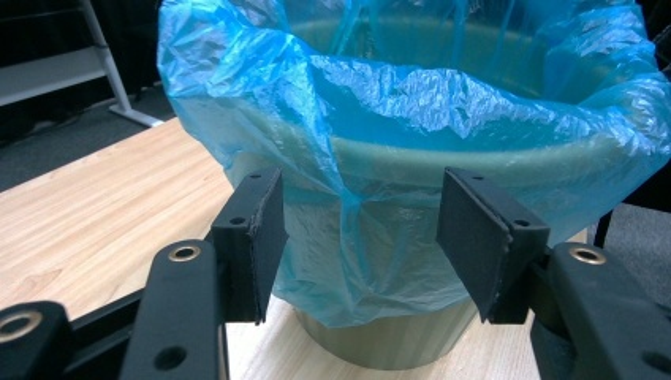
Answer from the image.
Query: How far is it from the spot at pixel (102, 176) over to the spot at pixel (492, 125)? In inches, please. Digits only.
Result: 18.7
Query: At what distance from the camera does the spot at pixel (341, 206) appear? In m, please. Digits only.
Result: 0.127
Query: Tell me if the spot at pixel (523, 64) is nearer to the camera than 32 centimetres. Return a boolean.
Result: True
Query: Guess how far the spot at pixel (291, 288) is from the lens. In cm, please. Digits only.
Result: 17.5
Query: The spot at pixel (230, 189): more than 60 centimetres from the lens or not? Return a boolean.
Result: False
